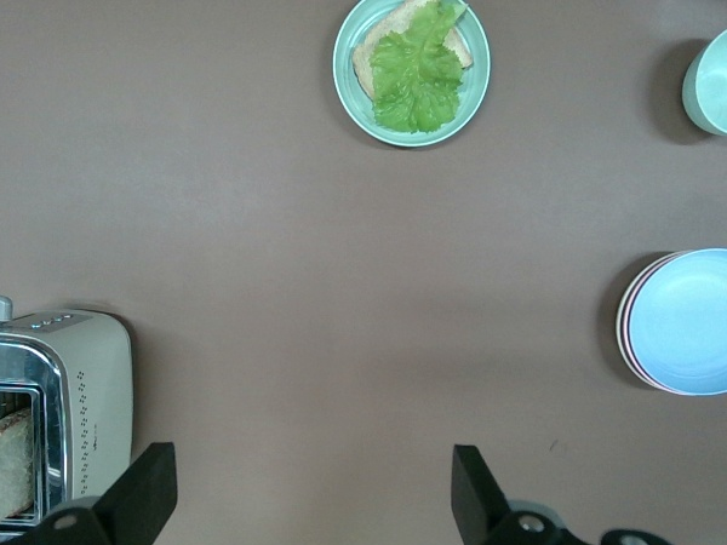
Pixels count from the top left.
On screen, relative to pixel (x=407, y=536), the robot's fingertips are higher.
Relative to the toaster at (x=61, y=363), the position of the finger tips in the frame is lower.
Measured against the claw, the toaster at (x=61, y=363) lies left.
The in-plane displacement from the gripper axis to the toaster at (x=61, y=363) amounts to 11.0 in left and 1.4 in down.
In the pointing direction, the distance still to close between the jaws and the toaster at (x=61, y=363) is 12.3 in.
